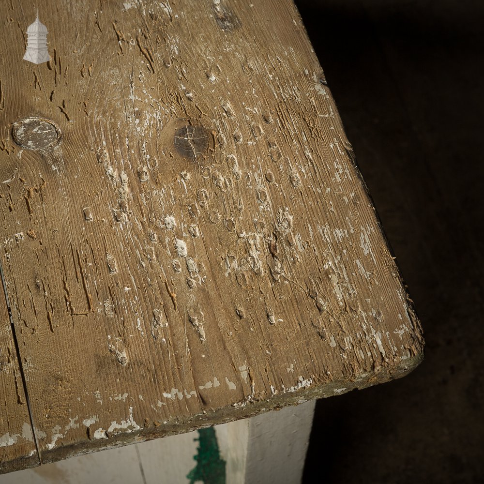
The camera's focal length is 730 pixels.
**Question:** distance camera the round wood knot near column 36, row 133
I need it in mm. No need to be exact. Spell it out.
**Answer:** three hundred ninety-one millimetres

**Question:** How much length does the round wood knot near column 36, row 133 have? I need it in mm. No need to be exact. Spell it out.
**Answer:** twenty-seven millimetres

